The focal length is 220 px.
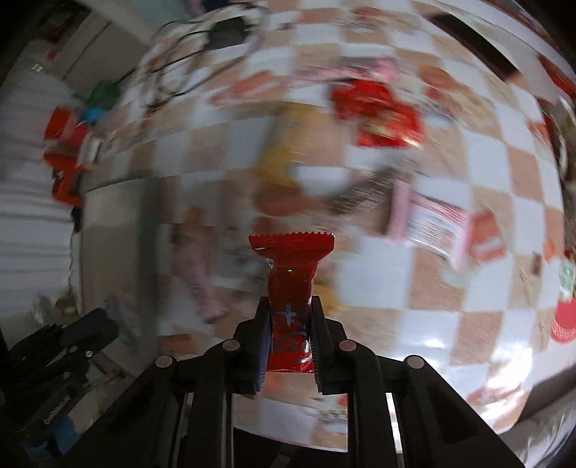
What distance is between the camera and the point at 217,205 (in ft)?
0.769

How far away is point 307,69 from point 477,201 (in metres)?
0.241

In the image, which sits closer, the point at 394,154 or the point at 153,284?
the point at 394,154

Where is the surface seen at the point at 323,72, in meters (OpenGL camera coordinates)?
(0.040, 0.202, -0.199)

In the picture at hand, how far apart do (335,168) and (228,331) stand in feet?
0.676

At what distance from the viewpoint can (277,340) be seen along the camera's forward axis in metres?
0.106

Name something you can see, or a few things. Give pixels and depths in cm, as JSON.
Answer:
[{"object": "small red snack packet", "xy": [291, 274], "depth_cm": 10.6}]

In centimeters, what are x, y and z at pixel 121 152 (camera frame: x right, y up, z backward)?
(-30.6, 17.2, -29.5)

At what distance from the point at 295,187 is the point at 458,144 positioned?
0.182m

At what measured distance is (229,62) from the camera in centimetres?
23.8

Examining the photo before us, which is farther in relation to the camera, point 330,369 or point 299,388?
point 299,388

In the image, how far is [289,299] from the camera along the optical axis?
0.106 m

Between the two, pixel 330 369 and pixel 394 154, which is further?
pixel 394 154

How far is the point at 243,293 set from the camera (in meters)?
0.225

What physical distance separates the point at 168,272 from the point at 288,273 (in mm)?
217

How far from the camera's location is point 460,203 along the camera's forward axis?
0.540 feet

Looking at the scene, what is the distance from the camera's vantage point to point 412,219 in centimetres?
17.9

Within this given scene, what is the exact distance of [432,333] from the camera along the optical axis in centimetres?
17.2
